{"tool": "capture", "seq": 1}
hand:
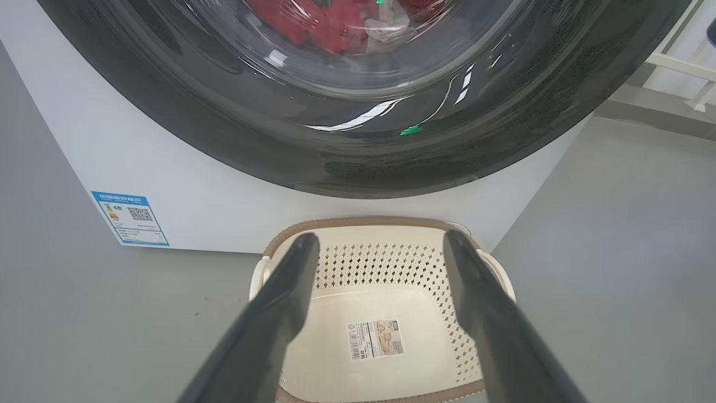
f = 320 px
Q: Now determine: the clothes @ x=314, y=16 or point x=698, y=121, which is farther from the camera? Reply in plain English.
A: Between the clothes @ x=314, y=16 and point x=698, y=121, the object deeper in the scene is point x=698, y=121.
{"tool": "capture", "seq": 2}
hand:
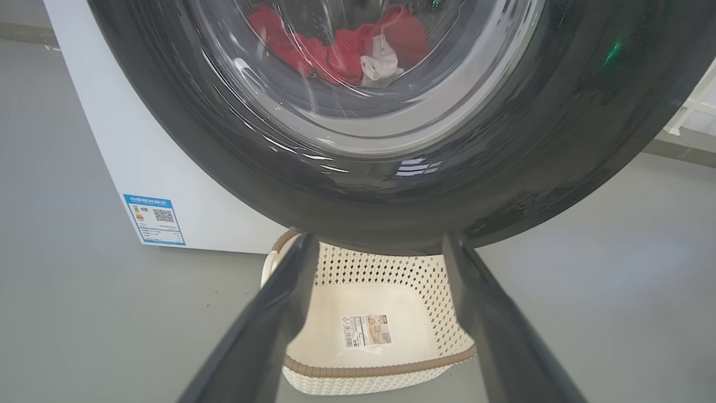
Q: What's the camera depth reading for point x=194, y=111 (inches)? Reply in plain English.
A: The camera is separated from point x=194, y=111 by 13.4 inches.
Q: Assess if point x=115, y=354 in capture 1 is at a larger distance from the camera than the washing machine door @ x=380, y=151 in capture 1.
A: Yes.
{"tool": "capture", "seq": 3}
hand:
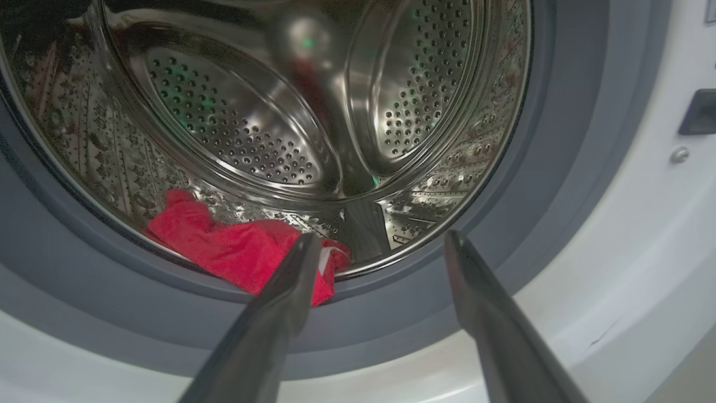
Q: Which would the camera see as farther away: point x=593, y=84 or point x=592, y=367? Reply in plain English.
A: Of point x=593, y=84 and point x=592, y=367, the more distant from the viewpoint is point x=592, y=367.
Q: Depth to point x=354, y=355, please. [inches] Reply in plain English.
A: The camera sees point x=354, y=355 at a depth of 7.7 inches.
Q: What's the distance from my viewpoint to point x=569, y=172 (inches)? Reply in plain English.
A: The estimated depth of point x=569, y=172 from the camera is 5.1 inches.
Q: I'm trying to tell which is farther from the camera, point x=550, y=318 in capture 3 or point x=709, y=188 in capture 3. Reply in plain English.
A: Of point x=550, y=318 in capture 3 and point x=709, y=188 in capture 3, the one with the larger depth is point x=550, y=318 in capture 3.
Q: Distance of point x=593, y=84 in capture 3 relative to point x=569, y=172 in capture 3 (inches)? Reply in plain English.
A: Point x=569, y=172 in capture 3 and point x=593, y=84 in capture 3 sit about 1.4 inches from each other.
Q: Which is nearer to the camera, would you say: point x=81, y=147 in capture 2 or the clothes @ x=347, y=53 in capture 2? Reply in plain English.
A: Point x=81, y=147 in capture 2 and the clothes @ x=347, y=53 in capture 2 differ in depth, and the closer of them is the clothes @ x=347, y=53 in capture 2.
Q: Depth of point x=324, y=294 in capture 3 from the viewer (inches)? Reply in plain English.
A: Point x=324, y=294 in capture 3 has a depth from the camera of 8.7 inches.
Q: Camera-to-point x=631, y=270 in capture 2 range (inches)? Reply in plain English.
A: Point x=631, y=270 in capture 2 appears at a camera distance of 26.4 inches.
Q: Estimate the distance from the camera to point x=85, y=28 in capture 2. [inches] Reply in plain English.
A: The camera depth at point x=85, y=28 in capture 2 is 12.4 inches.
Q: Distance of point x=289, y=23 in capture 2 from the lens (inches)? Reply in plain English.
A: The depth of point x=289, y=23 in capture 2 is 15.7 inches.
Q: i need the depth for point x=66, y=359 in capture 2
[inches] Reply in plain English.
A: Point x=66, y=359 in capture 2 lies at roughly 16.8 inches from the camera.
